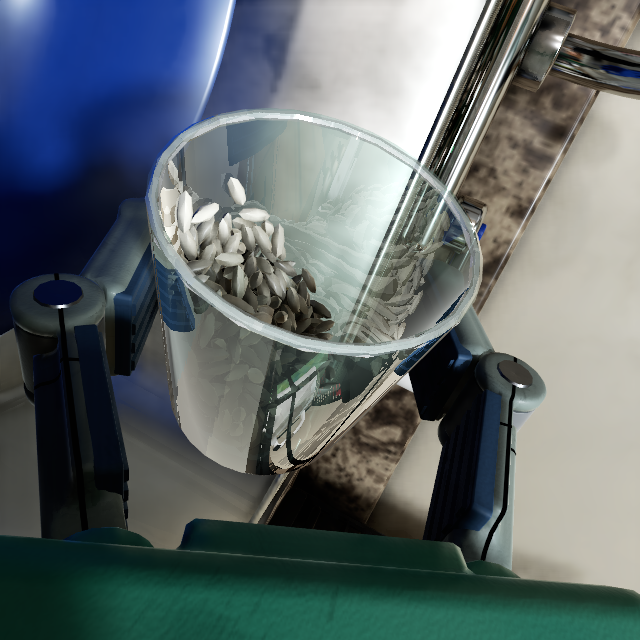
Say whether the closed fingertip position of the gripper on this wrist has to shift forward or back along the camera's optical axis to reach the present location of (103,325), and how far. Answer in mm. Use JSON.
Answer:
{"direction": "back", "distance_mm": 39}

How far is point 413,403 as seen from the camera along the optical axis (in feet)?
1.296

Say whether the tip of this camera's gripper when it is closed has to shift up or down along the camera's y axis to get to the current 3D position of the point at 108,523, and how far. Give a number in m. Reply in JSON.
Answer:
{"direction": "down", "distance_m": 0.037}

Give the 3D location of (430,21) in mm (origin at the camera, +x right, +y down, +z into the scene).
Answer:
(50, -136, 214)

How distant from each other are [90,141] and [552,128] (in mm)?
288

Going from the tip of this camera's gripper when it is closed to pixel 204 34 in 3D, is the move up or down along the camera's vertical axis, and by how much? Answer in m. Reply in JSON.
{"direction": "up", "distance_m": 0.090}

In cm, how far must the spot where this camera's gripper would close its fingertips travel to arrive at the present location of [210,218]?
2.7

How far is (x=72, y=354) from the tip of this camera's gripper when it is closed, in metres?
0.063

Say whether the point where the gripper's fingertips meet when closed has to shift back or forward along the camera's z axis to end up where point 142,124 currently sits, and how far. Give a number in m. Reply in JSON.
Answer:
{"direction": "forward", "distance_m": 0.043}

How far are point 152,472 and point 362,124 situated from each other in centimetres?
21.6

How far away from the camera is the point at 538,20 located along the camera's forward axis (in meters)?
0.233

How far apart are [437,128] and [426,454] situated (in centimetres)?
29.7

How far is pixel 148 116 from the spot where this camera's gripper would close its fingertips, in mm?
95

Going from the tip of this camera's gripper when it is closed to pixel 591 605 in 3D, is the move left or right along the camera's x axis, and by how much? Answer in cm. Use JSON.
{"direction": "right", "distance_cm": 3.4}

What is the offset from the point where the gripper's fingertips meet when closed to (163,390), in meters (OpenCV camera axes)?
(-0.092, 0.054, 0.171)

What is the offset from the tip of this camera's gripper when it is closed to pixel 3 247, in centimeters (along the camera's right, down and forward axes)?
(-9.1, -1.3, 1.9)

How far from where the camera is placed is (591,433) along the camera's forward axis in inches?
14.92

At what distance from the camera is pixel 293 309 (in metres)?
0.143

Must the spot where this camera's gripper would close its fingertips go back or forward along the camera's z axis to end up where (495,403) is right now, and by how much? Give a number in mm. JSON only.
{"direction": "back", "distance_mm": 35}

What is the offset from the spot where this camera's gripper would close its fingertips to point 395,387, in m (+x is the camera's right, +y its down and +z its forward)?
(0.070, 0.067, 0.269)
